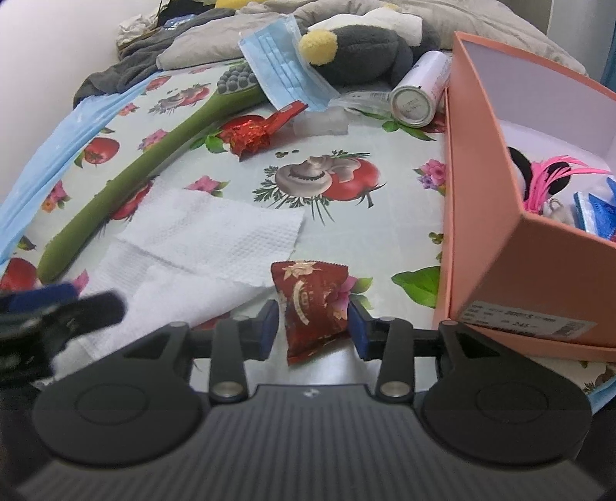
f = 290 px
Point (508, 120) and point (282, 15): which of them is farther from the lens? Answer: point (282, 15)
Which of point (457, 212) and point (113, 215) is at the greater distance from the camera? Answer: point (113, 215)
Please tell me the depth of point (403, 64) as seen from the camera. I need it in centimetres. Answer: 36.1 centimetres
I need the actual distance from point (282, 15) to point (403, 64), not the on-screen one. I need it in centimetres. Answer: 48.2 centimetres
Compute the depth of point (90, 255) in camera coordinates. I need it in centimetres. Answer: 24.6 centimetres
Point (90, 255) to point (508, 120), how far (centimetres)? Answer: 56.6 centimetres
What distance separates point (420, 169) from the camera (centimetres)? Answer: 27.3 centimetres
